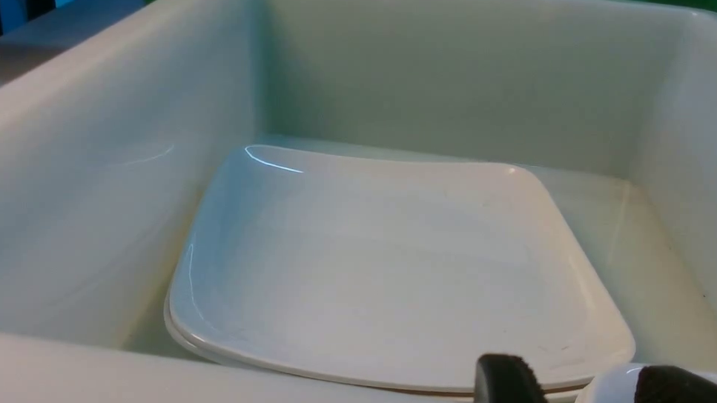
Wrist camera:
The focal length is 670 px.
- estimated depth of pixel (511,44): 0.558 metres
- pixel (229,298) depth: 0.353 metres
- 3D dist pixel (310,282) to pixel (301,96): 0.268 metres
